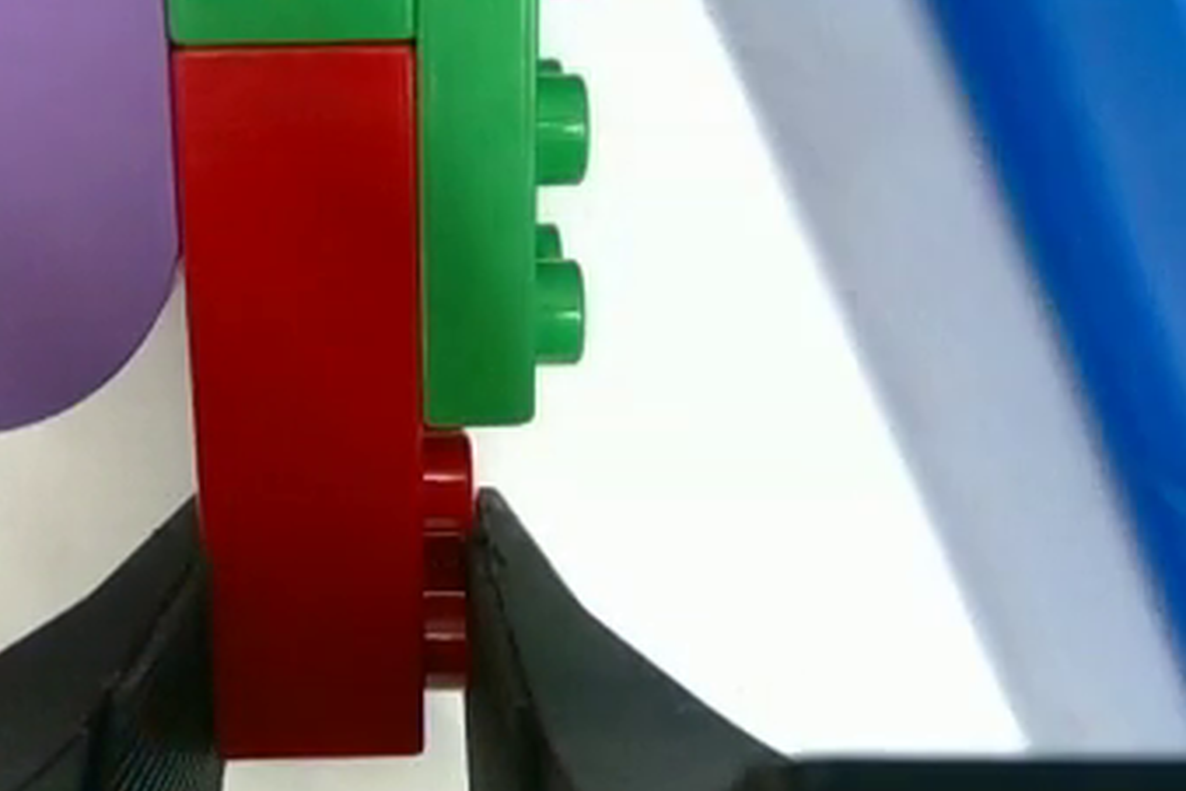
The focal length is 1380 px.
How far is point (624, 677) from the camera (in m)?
0.094
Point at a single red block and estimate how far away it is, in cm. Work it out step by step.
Pixel: (306, 278)
Endpoints: (291, 49), (323, 756)
Apparent span = √((323 - 291)² + (756 - 49)²) = 708 px
Physical span ≈ 6.2 cm
Depth = focal length · physical span / apparent span = 1380 · 6.2 / 708 = 12.1 cm
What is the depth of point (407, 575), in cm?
11.9
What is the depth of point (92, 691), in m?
0.090
